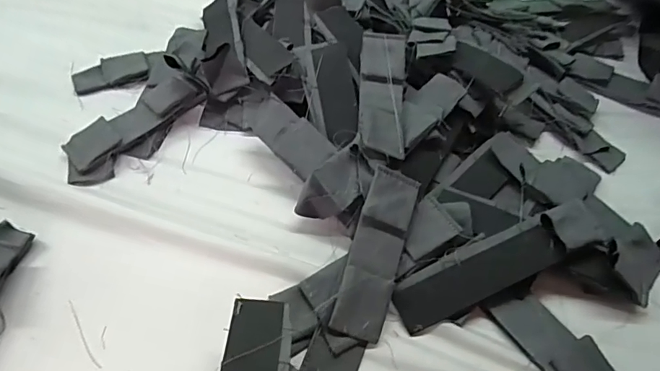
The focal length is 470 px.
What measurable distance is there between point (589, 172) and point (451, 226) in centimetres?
20.4

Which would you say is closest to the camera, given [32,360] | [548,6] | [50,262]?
[32,360]

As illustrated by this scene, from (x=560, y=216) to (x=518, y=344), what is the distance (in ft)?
0.392

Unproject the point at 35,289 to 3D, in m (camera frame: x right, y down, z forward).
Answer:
(-0.256, 0.091, 0.415)

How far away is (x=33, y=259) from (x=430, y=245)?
35.7 centimetres

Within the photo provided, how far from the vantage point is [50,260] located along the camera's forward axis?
17.03 inches

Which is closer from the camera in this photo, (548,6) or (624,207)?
(624,207)

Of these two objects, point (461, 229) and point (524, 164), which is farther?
point (524, 164)

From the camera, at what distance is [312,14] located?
0.574 metres

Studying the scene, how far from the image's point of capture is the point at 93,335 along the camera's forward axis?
0.393 meters

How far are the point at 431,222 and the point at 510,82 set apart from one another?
186 millimetres

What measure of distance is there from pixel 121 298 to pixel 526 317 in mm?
353

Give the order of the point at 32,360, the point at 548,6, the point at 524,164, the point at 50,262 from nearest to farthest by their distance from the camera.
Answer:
the point at 32,360 < the point at 50,262 < the point at 524,164 < the point at 548,6

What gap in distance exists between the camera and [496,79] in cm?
50.6

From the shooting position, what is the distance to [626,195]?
1.638 feet

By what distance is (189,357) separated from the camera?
1.259 ft

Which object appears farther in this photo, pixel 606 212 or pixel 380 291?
pixel 606 212

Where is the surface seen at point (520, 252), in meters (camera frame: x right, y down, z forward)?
(0.169, 0.060, 0.412)

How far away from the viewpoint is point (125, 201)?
1.560 feet

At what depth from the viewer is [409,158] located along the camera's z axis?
1.564 feet

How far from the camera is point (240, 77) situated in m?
0.540

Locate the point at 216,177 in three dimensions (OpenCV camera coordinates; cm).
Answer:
(-12.0, -0.9, 50.0)

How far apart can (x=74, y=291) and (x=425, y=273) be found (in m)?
0.308
